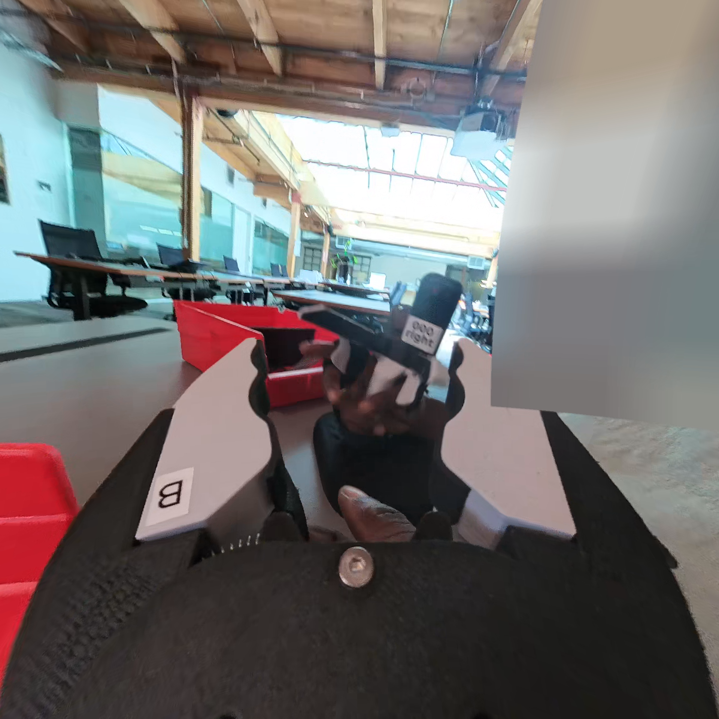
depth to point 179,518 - 0.062 m
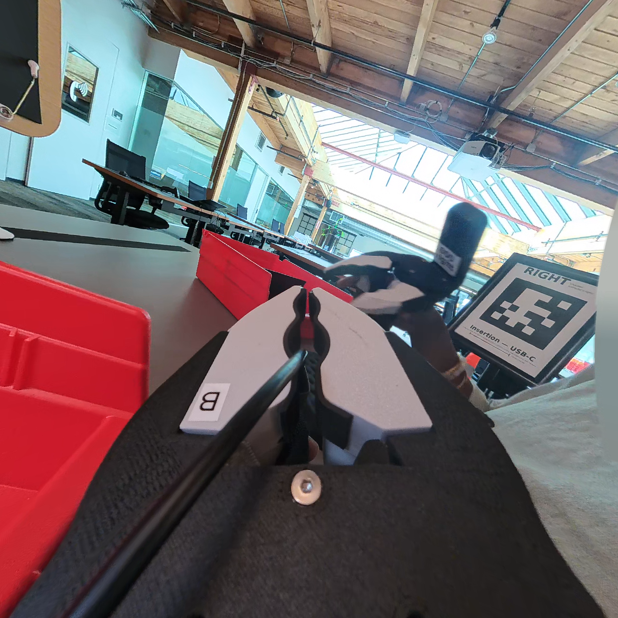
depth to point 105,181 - 2.463 m
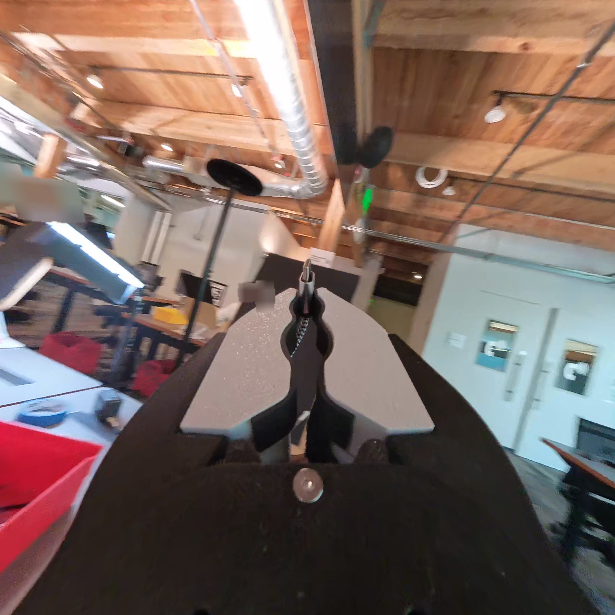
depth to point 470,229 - 4.413 m
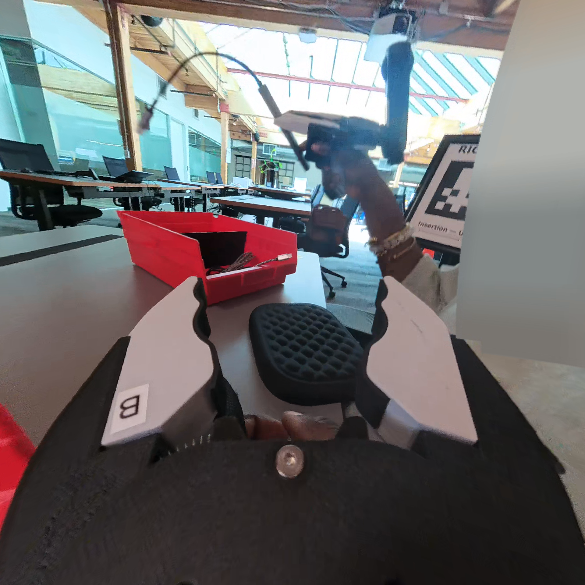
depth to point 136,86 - 5.000 m
